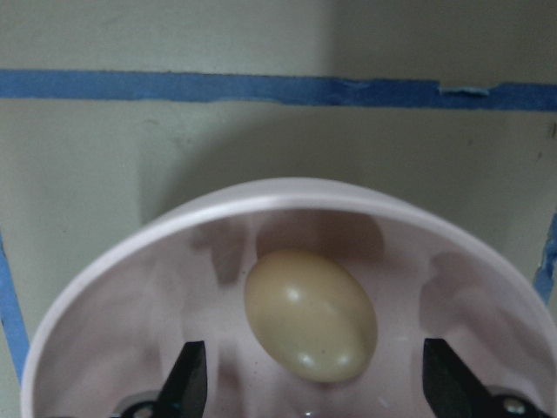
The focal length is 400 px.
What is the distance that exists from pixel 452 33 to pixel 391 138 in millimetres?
41

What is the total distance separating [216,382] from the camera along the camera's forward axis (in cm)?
17.9

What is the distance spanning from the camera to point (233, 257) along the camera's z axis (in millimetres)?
163

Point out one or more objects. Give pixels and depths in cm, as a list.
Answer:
- egg (311, 315): 13.8 cm

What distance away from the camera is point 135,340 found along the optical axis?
15.1cm

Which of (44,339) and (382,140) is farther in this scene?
(382,140)

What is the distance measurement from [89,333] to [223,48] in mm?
103

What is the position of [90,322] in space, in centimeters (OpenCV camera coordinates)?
(-5.7, 3.4, 12.2)

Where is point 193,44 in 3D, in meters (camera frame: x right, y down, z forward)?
(-0.030, -0.057, 0.139)

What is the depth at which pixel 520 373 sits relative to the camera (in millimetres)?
119

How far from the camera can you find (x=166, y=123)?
148mm

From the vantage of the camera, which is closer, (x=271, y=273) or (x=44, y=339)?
(x=44, y=339)

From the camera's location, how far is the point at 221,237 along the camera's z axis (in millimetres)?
156

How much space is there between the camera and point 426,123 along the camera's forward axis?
5.96 inches

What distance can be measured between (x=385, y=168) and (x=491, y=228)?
0.054 m

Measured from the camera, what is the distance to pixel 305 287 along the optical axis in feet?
0.448

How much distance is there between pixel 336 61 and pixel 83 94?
0.297 feet

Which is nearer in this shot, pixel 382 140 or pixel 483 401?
pixel 483 401
